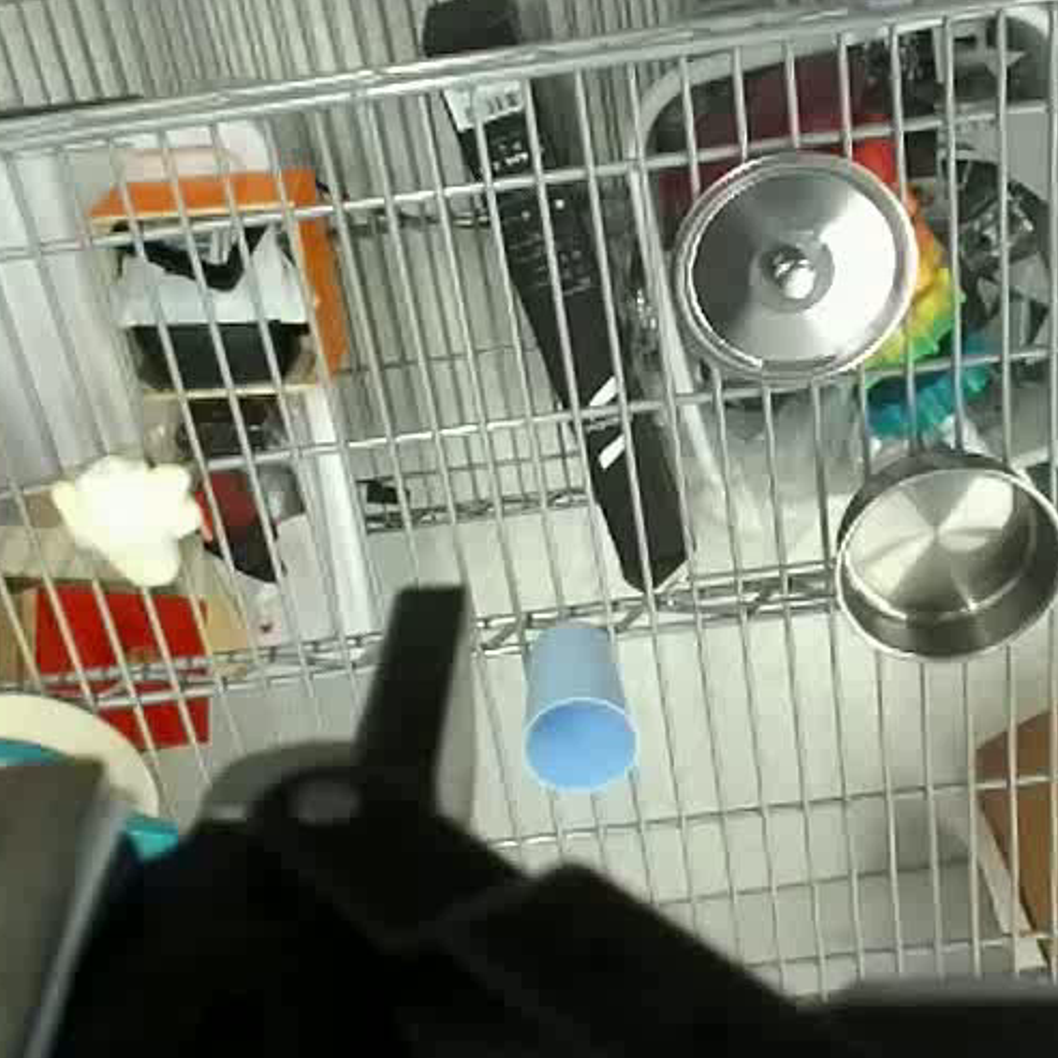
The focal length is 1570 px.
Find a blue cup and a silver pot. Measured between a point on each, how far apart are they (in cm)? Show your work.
Blue cup: at (580, 707), depth ≈ 65.3 cm
Silver pot: at (953, 546), depth ≈ 67.1 cm
Gap in the image plane ≈ 17.2 cm
Depth gap = 67.1 - 65.3 = 1.8 cm
Total distance = √(gap in the image plane² + depth gap²) = √(17.2² + 1.8²) = 17.3 cm
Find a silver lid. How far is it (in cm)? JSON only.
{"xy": [792, 262], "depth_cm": 61.5}
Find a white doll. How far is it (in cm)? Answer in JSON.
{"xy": [129, 520], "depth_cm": 62.0}
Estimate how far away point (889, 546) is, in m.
0.677
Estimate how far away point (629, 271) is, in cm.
109.7
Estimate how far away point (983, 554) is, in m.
0.671
